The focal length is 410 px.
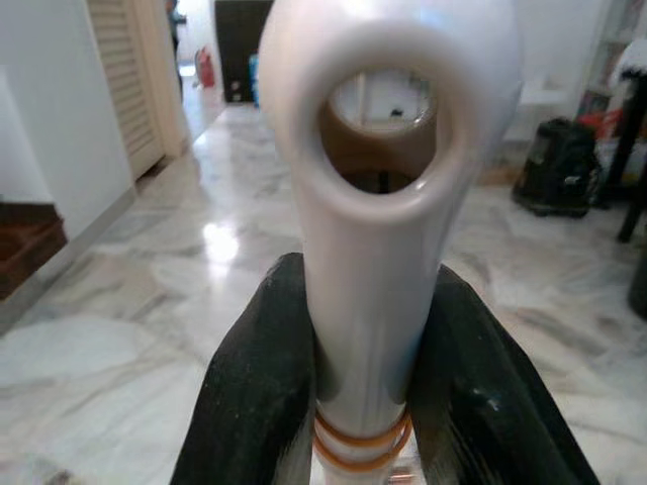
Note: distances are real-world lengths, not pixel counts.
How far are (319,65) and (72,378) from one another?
1247 mm

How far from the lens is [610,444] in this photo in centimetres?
90.0

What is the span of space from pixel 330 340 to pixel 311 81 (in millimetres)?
42

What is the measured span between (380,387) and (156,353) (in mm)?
1196

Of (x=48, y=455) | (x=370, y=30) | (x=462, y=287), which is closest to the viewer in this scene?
(x=370, y=30)

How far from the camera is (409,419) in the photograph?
0.089 m

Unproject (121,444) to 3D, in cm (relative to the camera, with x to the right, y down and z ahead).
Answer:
(-46.0, 45.0, 90.6)

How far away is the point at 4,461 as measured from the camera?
0.881m

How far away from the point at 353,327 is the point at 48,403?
121.2cm

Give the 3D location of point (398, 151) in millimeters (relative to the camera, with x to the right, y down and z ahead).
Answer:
(12, -15, 67)

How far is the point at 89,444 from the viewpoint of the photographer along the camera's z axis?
90.7cm

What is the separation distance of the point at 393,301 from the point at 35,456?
3.749ft

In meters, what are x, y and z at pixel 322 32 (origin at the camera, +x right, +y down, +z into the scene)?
(-0.001, -0.030, 0.059)

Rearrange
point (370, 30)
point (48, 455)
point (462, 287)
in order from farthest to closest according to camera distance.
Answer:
point (48, 455), point (462, 287), point (370, 30)

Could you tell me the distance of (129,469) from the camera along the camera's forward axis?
2.830 ft

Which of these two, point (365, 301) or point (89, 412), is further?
point (89, 412)

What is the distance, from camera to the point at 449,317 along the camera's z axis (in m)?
0.072

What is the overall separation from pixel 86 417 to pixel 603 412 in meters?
1.214

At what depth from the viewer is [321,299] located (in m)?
0.064

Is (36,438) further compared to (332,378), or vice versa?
(36,438)

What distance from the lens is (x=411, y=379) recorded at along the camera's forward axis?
0.259 feet

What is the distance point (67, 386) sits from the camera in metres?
1.031
